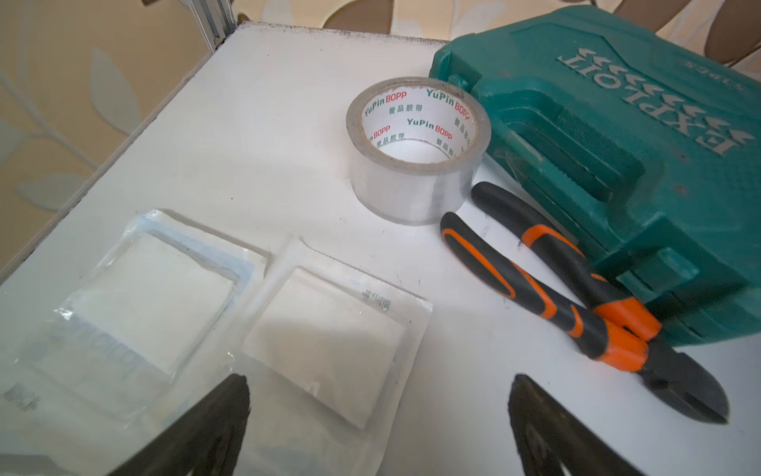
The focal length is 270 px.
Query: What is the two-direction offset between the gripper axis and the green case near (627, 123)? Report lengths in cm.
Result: 15.2 centimetres to the right, 7.3 centimetres up
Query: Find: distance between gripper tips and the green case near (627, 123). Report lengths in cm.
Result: 20.3 centimetres
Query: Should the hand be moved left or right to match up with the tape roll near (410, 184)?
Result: right
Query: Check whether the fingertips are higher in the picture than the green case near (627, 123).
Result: no
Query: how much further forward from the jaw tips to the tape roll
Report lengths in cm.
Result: 9.1 centimetres
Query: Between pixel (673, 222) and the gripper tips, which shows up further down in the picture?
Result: the gripper tips
